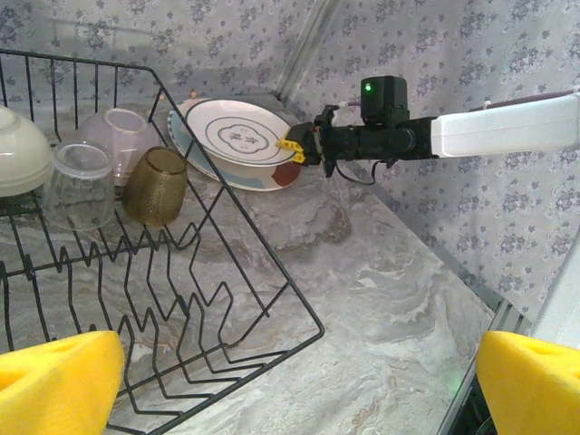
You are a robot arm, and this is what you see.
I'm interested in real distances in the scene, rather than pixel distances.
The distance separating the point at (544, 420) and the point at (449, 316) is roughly 617 millimetres.
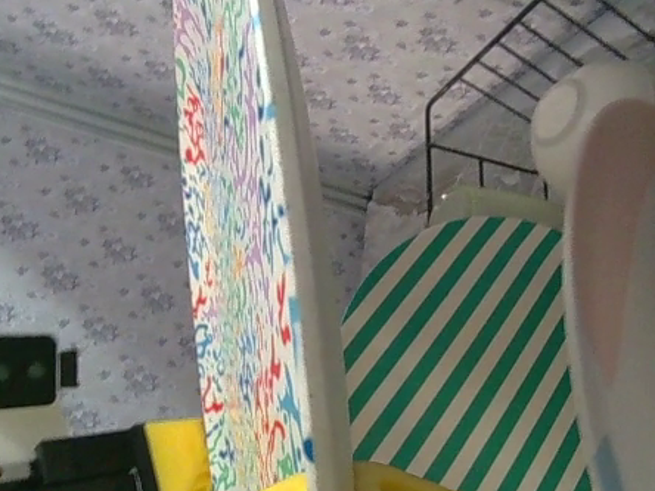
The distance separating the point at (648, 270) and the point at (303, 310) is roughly 217 millimetres.
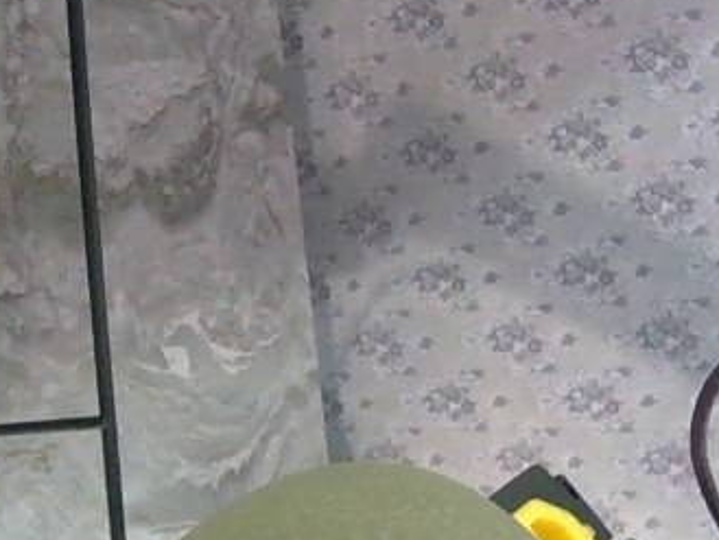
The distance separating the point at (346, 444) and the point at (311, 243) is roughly 203 millimetres.
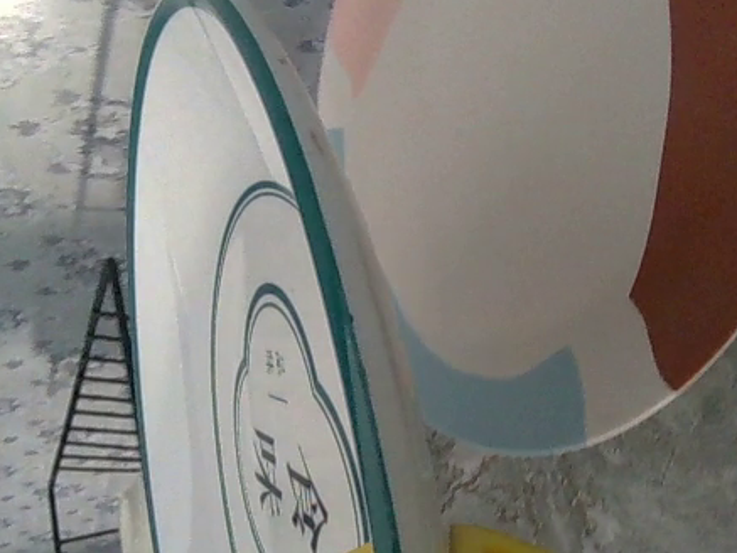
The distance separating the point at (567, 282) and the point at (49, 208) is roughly 372 millimetres.
